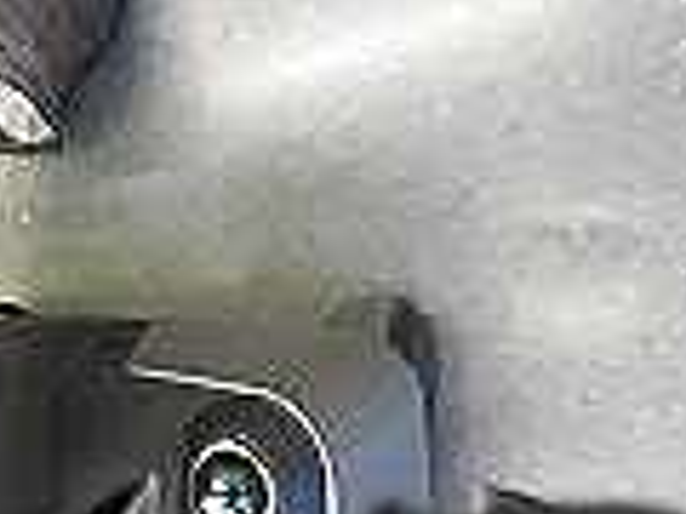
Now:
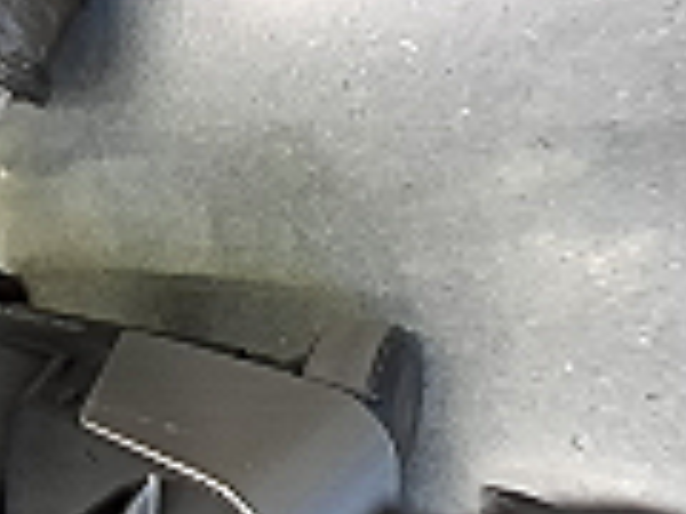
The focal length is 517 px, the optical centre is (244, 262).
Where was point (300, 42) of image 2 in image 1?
[297, 71]
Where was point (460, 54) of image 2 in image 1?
[435, 67]
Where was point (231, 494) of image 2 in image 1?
[278, 397]
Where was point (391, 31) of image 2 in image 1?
[375, 54]
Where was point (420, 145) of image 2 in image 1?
[409, 145]
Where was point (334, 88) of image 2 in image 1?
[330, 106]
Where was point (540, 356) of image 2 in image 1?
[540, 318]
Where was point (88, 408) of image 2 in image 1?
[134, 358]
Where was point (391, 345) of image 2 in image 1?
[403, 310]
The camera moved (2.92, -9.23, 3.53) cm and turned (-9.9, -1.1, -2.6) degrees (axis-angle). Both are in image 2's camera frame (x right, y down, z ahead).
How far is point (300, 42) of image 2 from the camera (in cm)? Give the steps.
Same point in image 1: (297, 71)
Lens distortion: small
With the camera's turn undone = (297, 71) rotated by (9.9, 1.1, 2.6) degrees = (324, -36)
Disparity in y = -36 - 42 = -78 px
Pixels from centre = -36 - 262 = -298 px
Depth = (focal length * move down - pixels from centre * move ahead) / disparity = (517 * (-9.23) - (-298) * 3.53) / (-78) = (-4771.91 - (-1051.94)) / (-78) = -3719.97 / (-78) = 47.7 cm
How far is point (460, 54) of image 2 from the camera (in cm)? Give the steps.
Same point in image 1: (435, 67)
Lens distortion: small
With the camera's turn undone = (435, 67) rotated by (9.9, 1.1, 2.6) degrees = (475, -35)
Disparity in y = -35 - 54 = -89 px
Pixels from centre = -35 - 262 = -297 px
Depth = (focal length * move down - pixels from centre * move ahead) / disparity = (517 * (-9.23) - (-297) * 3.53) / (-89) = (-4771.91 - (-1048.41)) / (-89) = -3723.5 / (-89) = 41.8 cm
